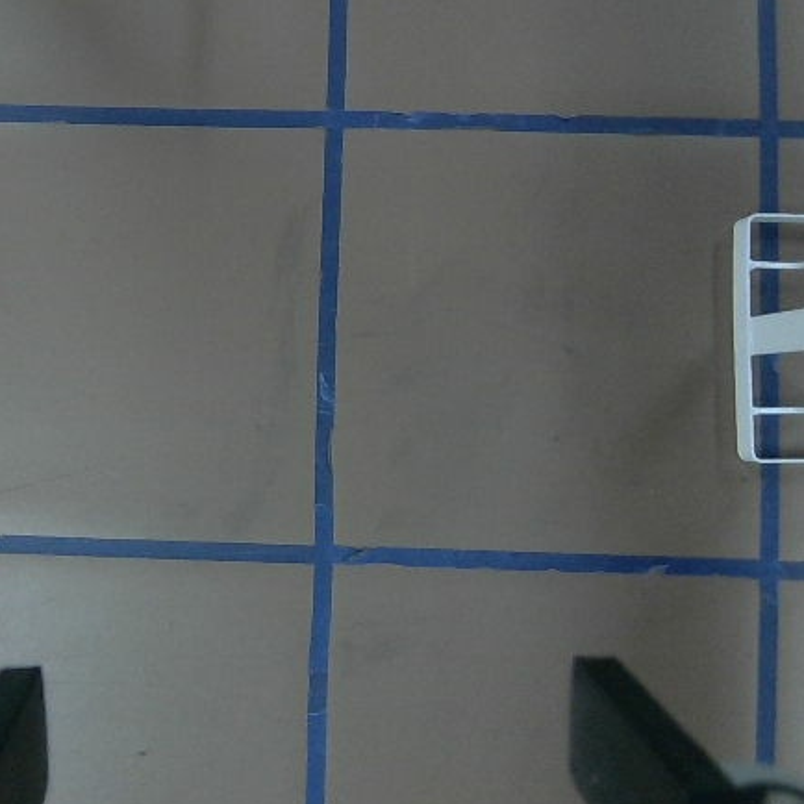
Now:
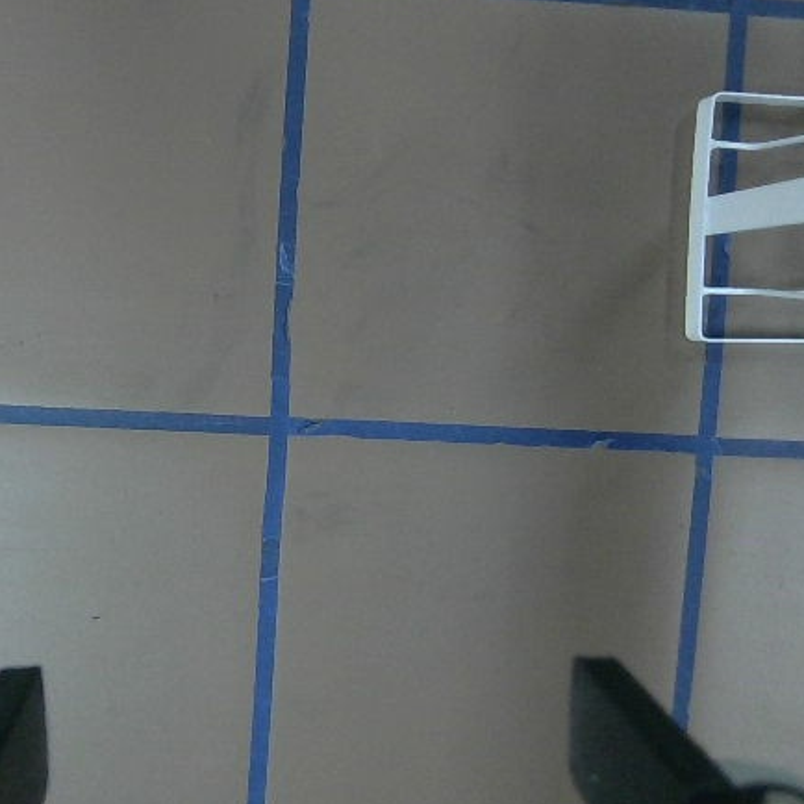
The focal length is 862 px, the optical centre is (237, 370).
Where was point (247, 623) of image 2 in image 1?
[296, 761]
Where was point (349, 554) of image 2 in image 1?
[399, 688]
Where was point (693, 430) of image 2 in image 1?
[754, 554]
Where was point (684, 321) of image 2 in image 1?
[736, 441]
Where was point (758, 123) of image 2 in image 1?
[800, 242]
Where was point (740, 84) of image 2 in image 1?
[775, 204]
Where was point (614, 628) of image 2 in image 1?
hidden
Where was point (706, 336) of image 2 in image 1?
[760, 456]
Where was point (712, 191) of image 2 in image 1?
[754, 311]
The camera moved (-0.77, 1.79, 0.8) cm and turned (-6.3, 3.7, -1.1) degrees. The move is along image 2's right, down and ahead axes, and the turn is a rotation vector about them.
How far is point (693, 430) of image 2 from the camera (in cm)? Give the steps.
In image 1: (754, 554)
Lens distortion: small
Corrected for the turn = (754, 554) rotated by (6.3, -3.7, 1.1) degrees = (670, 461)
Shift in y = 461 - 430 = 31 px
Pixels from centre = 461 - 370 = 91 px
Depth = (focal length × move down - pixels from centre × move ahead) / shift = (862 × 1.79 - 91 × 0.8) / 31 = (1542.98 - 72.8) / 31 = 1470.18 / 31 = 47.4 cm
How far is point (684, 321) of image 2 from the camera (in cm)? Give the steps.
In image 1: (736, 441)
Lens distortion: small
Corrected for the turn = (736, 441) rotated by (6.3, -3.7, 1.1) degrees = (662, 354)
Shift in y = 354 - 321 = 33 px
Pixels from centre = 354 - 370 = -16 px
Depth = (focal length × move down - pixels from centre × move ahead) / shift = (862 × 1.79 - (-16) × 0.8) / 33 = (1542.98 - (-12.8)) / 33 = 1555.78 / 33 = 47.1 cm
